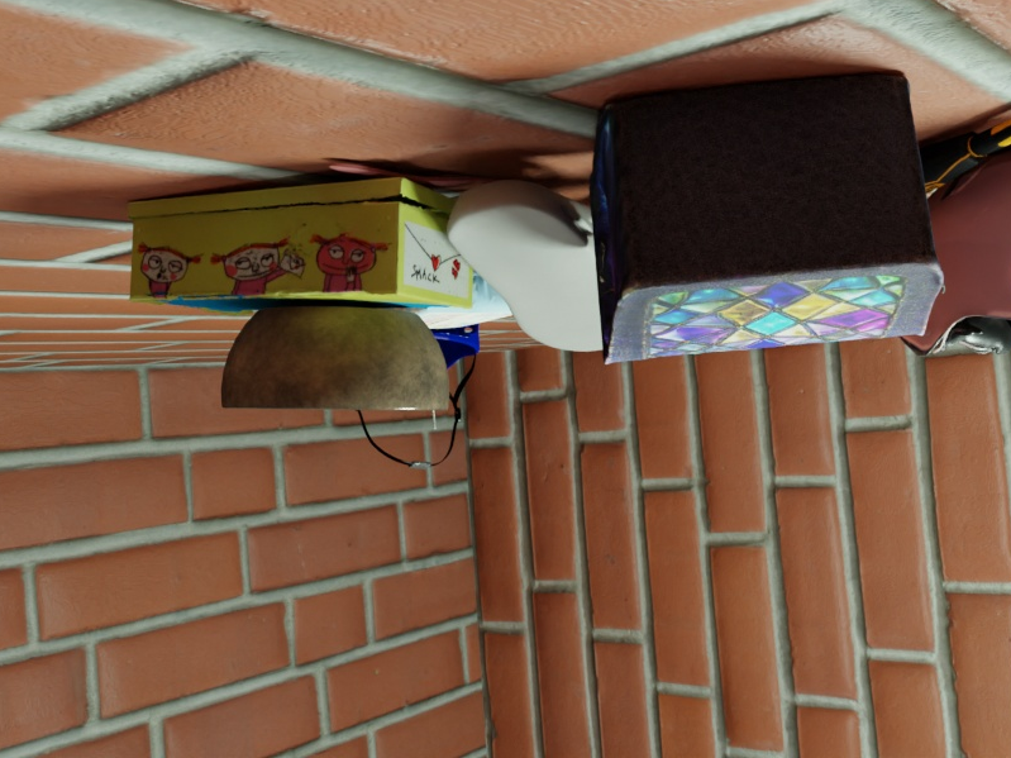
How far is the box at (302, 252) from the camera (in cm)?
83.0
